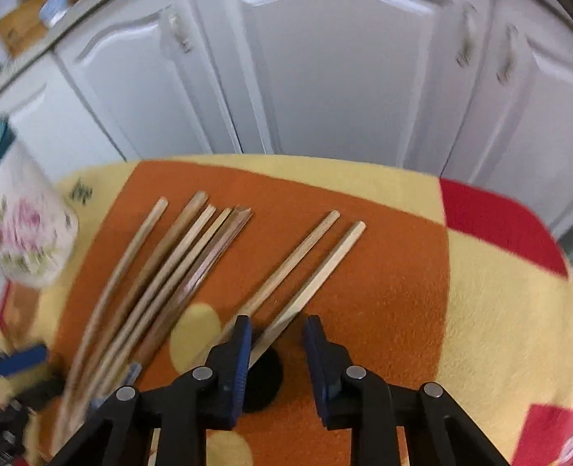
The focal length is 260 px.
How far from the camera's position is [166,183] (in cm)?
19.2

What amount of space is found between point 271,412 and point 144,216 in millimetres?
164

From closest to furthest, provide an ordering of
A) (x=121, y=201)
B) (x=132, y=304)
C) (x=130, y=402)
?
(x=130, y=402) < (x=132, y=304) < (x=121, y=201)

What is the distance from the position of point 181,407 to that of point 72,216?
0.228m

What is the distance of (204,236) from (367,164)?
4.85 inches

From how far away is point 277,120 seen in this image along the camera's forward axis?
0.481m

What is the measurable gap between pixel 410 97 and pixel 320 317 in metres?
0.397

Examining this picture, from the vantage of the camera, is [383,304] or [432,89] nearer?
[383,304]

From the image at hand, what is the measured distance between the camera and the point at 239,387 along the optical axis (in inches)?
2.83

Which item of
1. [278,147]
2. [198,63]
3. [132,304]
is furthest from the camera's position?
[278,147]

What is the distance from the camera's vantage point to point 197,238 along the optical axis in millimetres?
156

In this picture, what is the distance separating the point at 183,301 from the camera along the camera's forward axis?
0.442ft

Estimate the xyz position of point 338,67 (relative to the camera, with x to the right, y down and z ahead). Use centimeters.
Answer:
(8.5, -26.9, 34.4)

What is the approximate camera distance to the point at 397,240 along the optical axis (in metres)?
0.142

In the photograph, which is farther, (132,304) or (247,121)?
(247,121)

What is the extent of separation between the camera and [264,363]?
0.380 ft

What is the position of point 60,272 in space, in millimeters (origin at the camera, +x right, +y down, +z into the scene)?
(-206, 29, 162)

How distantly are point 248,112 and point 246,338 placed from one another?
0.483 meters

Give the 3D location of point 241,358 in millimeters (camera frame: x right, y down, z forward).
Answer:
(-16, 45, 84)

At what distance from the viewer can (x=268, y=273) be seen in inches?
5.56

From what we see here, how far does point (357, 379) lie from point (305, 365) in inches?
1.91

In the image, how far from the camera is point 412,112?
368 mm

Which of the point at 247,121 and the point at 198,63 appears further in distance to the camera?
the point at 247,121
